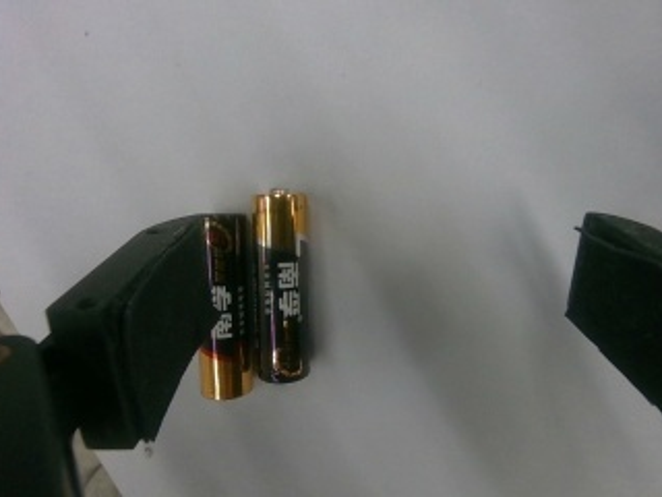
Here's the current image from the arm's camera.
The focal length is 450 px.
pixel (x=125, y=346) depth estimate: 7 centimetres.
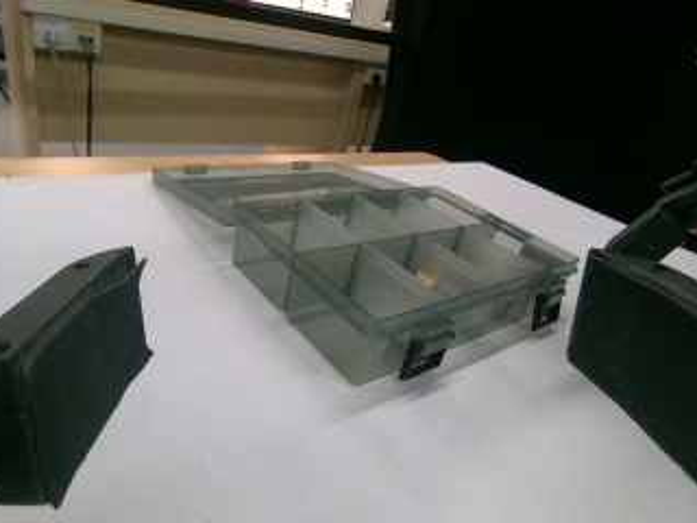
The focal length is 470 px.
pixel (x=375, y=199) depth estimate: 36 centimetres.
